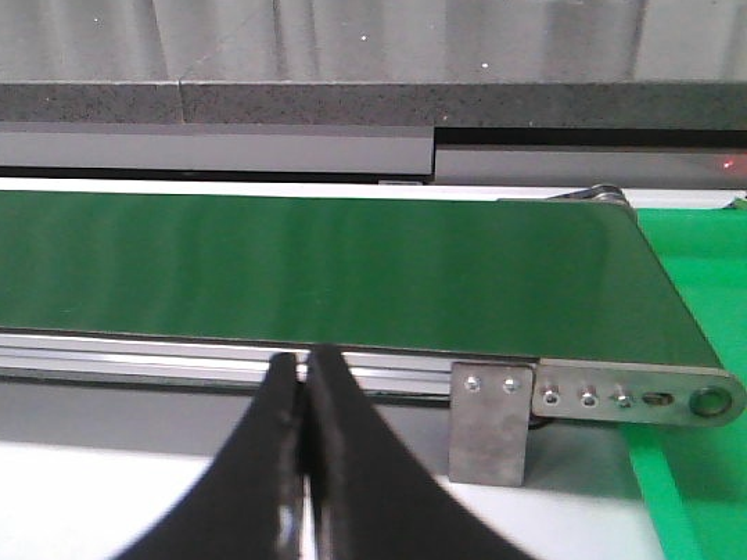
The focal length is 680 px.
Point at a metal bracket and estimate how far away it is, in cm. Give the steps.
Pixel: (489, 392)
Endpoints: (451, 422), (527, 426)
Size in the image = sqrt((527 - 451)^2 + (426 - 422)^2) = 76 px
Physical size ≈ 3.2 cm
Depth = focal length * physical size / size in the image = 680 * 3.2 / 76 = 28.6 cm
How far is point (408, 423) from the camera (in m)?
0.36
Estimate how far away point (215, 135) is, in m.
0.62
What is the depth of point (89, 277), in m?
0.36
